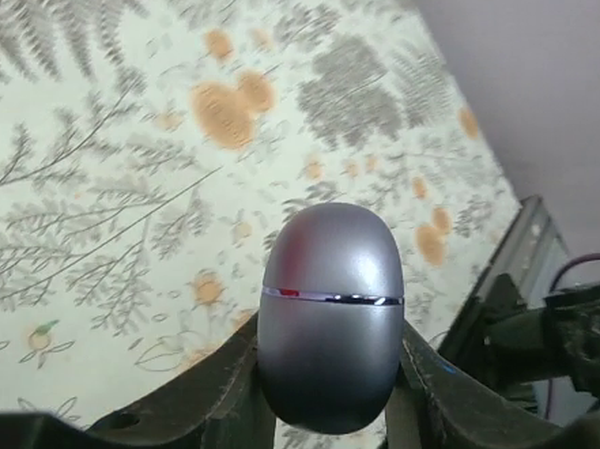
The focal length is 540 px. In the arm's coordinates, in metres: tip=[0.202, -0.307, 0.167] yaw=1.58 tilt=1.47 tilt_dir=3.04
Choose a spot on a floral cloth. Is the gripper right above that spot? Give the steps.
Floral cloth: pixel (139, 97)
Going straight down, the gripper lands at: (103, 414)
Offset right in the picture ≈ -0.024 m (measured in the arm's xy plane; from this camera angle, the point appears right of the landing spot)
Offset up in the picture ≈ 0.170 m
Picture right, in the arm's axes = (cos(yaw), sin(yaw)) = (cos(1.58), sin(1.58)) = (-0.009, 1.000)
Picture up, in the arm's axes = (-sin(yaw), cos(yaw)) = (-1.000, -0.009)
Move = offset right × picture right + offset up × picture up = -0.024 × (-0.009, 1.000) + 0.170 × (-1.000, -0.009) = (-0.170, -0.026) m
Target = tip + move = (0.202, -0.307) + (-0.170, -0.026) = (0.032, -0.333) m
Distance to move = √((-0.170)² + (-0.026)²) = 0.172 m
Lined up (within 0.02 m)? 0.172 ≥ 0.02, so no
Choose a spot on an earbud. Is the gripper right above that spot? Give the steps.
Earbud: pixel (334, 282)
Going straight down, the gripper lands at: (103, 414)
Offset right in the picture ≈ -0.040 m (measured in the arm's xy plane; from this camera angle, the point appears right of the landing spot)
Offset up in the picture ≈ -0.019 m (measured in the arm's xy plane; from this camera angle, the point appears above the landing spot)
Picture right, in the arm's axes = (cos(yaw), sin(yaw)) = (cos(1.58), sin(1.58)) = (-0.009, 1.000)
Picture up, in the arm's axes = (-sin(yaw), cos(yaw)) = (-1.000, -0.009)
Move = offset right × picture right + offset up × picture up = -0.040 × (-0.009, 1.000) + (-0.019) × (-1.000, -0.009) = (0.019, -0.040) m
Target = tip + move = (0.202, -0.307) + (0.019, -0.040) = (0.221, -0.347) m
Distance to move = √(0.019² + (-0.040)²) = 0.044 m
Lined up (within 0.02 m)? 0.044 ≥ 0.02, so no
